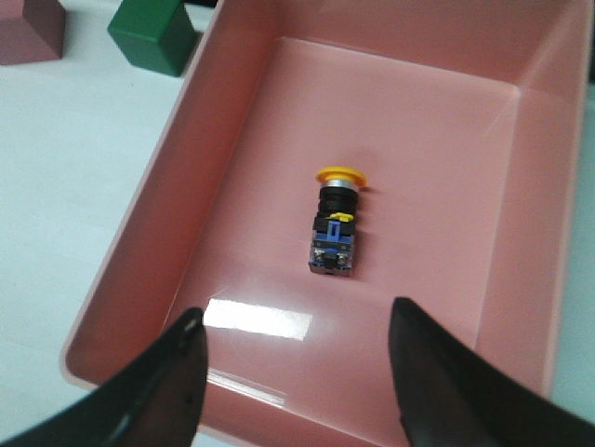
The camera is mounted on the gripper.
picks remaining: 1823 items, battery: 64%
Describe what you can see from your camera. I'm looking down into a pink bin on a pale surface, with a small yellow-topped part with a dark body lying inside it. A green block and a dull red block sit outside the bin at the upper left. My two dark gripper fingers are visible at the bottom of the view.
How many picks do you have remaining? I have 1823 items left to pick.
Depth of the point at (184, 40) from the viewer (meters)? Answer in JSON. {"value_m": 0.404}
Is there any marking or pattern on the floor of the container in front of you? The floor is plain and smooth, with only a bright white reflection of light on it.
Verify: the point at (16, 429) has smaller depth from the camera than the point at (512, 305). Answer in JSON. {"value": false}
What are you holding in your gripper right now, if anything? I'm not holding anything; my gripper fingers are open and empty.
